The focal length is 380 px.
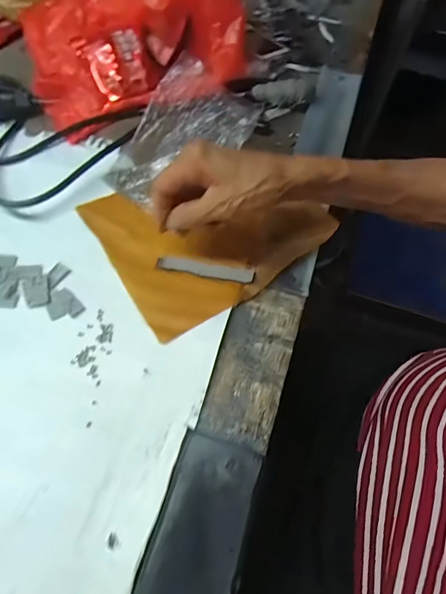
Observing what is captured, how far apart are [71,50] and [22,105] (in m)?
0.098

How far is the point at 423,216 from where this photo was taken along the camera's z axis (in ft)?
1.081

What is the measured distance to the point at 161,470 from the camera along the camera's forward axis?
0.277 metres

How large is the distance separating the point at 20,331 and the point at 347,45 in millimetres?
564

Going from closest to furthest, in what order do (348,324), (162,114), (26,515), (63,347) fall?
(26,515) → (63,347) → (162,114) → (348,324)

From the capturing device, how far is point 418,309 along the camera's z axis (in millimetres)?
1076

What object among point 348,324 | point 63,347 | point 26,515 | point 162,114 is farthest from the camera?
point 348,324

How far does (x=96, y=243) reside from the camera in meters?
0.367

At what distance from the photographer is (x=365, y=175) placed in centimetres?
29.5

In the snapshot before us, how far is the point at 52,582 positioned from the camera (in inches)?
9.75

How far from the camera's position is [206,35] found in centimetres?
44.4

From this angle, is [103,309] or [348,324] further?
[348,324]

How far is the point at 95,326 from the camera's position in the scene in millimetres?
330

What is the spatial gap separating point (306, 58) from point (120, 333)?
1.519 feet

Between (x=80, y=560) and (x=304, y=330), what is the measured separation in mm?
956

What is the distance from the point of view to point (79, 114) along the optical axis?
46.4 cm

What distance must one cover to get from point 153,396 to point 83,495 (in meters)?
0.083

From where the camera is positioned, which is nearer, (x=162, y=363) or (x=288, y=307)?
(x=162, y=363)

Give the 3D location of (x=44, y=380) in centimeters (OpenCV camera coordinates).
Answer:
(-14.5, 6.8, 31.2)

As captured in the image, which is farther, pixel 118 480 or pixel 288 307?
pixel 288 307

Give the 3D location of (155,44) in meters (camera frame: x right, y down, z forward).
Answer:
(-0.085, -0.316, 0.478)

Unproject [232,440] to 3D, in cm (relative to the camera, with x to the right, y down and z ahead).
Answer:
(0.7, 10.8, 28.7)

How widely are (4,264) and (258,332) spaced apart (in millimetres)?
247
